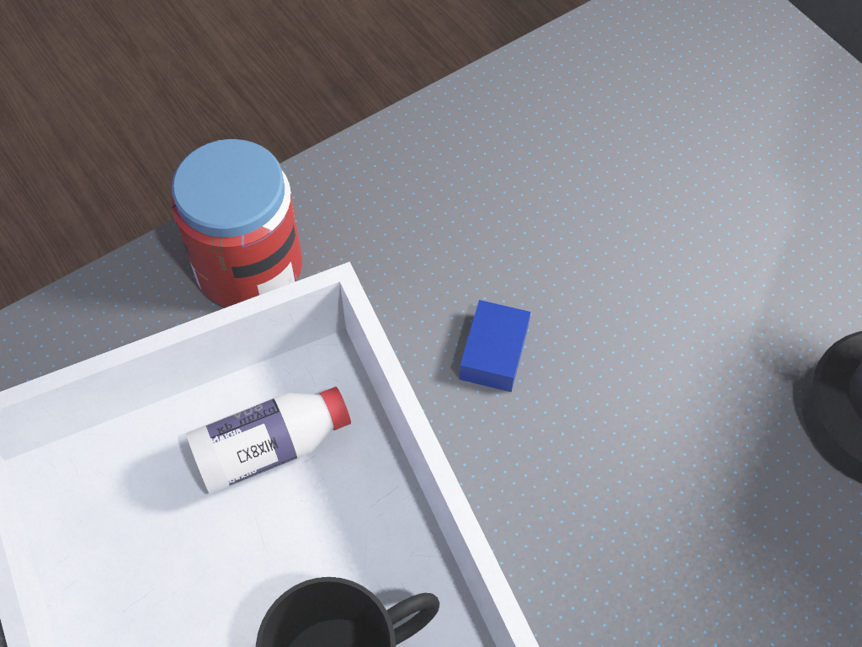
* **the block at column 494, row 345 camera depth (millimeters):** 845
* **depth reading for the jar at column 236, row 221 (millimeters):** 789
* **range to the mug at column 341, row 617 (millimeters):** 753
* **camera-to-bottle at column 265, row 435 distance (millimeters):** 781
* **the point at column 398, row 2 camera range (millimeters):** 2296
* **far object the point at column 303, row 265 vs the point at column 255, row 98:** point at column 255, row 98
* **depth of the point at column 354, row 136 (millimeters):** 976
